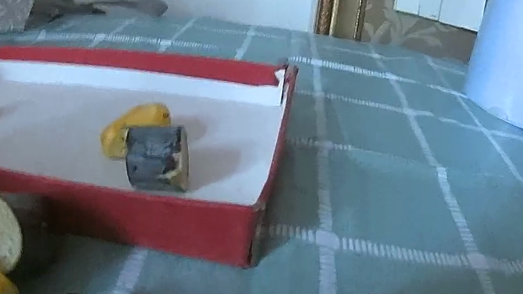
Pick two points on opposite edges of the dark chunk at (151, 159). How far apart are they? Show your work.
True span ≈ 3.3 cm
Opposite edges: (124, 159), (188, 159)
Span in pixels = 188 - 124 = 64 px
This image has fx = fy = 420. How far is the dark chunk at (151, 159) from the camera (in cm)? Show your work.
Depth = focal length * true span / span in pixels = 420 * 3.3 / 64 = 21.7 cm
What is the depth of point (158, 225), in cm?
17.9
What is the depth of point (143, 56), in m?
0.335
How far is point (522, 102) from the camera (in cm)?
37.7
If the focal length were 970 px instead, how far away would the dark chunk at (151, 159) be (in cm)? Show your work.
Depth = focal length * true span / span in pixels = 970 * 3.3 / 64 = 50.0 cm
